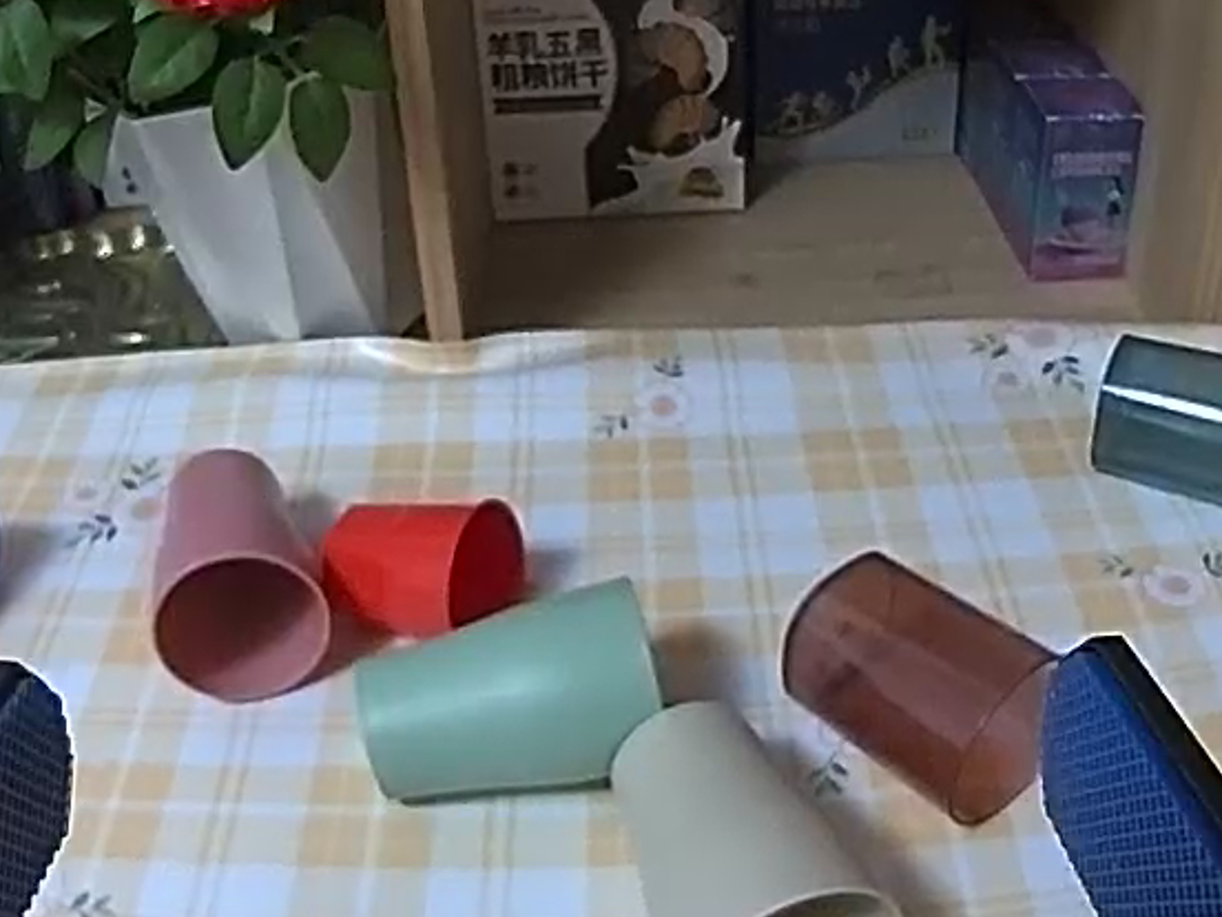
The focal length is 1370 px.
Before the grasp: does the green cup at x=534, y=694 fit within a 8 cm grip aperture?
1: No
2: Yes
2: Yes
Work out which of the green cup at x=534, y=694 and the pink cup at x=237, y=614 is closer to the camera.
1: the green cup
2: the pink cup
1: the green cup
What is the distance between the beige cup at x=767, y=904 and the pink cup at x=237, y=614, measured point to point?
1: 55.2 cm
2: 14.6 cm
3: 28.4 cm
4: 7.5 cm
3: 28.4 cm
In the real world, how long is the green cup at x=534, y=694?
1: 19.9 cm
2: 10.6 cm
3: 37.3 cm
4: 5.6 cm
2: 10.6 cm
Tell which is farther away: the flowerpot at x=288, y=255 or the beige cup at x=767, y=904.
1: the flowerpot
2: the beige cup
1: the flowerpot
